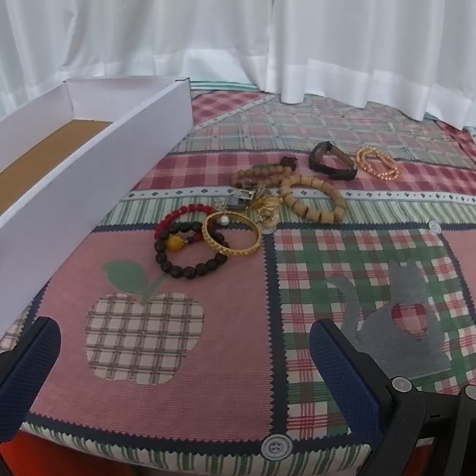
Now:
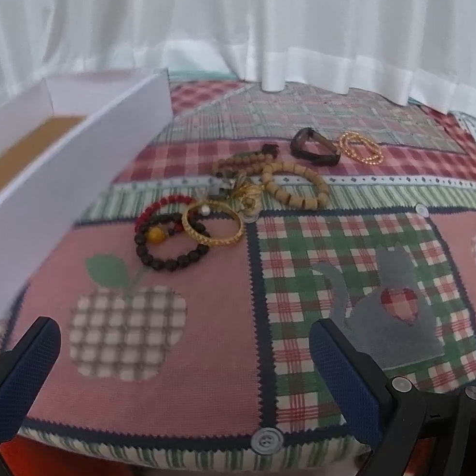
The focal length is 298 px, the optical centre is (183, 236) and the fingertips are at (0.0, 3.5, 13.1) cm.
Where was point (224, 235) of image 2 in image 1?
[242, 245]
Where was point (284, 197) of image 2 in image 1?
[301, 209]
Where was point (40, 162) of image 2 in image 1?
[64, 165]
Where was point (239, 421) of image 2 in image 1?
[251, 427]
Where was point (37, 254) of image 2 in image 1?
[56, 257]
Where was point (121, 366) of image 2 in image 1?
[137, 369]
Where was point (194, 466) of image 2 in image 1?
[203, 470]
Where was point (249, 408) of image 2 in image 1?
[261, 415]
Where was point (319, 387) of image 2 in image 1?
[328, 397]
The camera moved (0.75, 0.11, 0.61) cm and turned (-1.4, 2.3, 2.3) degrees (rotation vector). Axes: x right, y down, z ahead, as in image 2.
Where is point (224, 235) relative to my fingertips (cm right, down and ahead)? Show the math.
Match in image 1: (242, 245)
Lens distortion: small
Without the rotation = (242, 245) rotated by (1.4, -2.3, -2.3) degrees = (230, 236)
Shift in x = 230 - 224 = 6 px, too small to triangulate
Depth ≈ 31.4 cm
Right of the camera = (x - centre x) · depth / focal length = (224 - 183) · 31.4 / 298 = 4.3 cm
Down from the camera = (y - centre y) · depth / focal length = (235 - 236) · 31.4 / 298 = -0.1 cm
From the fingertips = (right, down, depth) - fingertips = (4.3, -0.1, 31.4) - (0.0, 3.5, 13.1) = (4.3, -3.6, 18.3) cm
If I closed now, would that point be between the fingertips? no
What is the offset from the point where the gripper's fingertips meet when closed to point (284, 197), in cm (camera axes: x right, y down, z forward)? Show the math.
Match in image 1: (301, 209)
Lens distortion: small
Without the rotation = (301, 209) rotated by (1.4, -2.3, -2.3) degrees = (286, 198)
Shift in x = 286 - 284 = 2 px, too small to triangulate
Depth ≈ 33.0 cm
Right of the camera ≈ 11.7 cm
Down from the camera ≈ -4.5 cm
From the fingertips = (right, down, depth) - fingertips = (11.7, -4.5, 33.0) - (0.0, 3.5, 13.1) = (11.7, -8.0, 19.9) cm
If I closed now, would that point be between the fingertips? no
